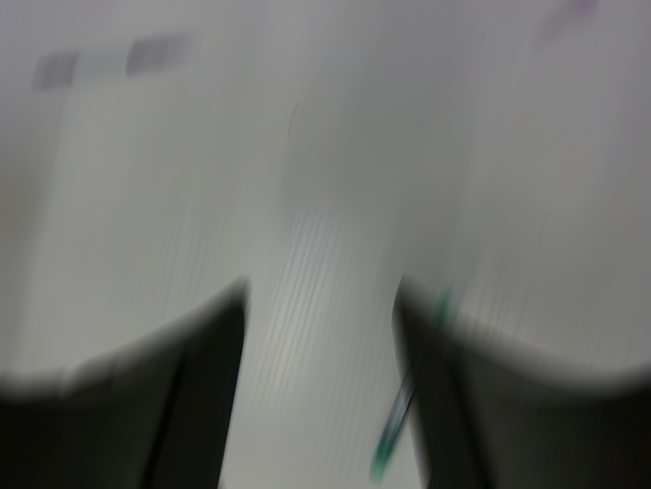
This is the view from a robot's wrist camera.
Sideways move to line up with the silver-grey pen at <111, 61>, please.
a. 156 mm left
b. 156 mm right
a. 156 mm left
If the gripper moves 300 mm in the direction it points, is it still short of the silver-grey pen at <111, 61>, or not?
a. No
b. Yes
a. No
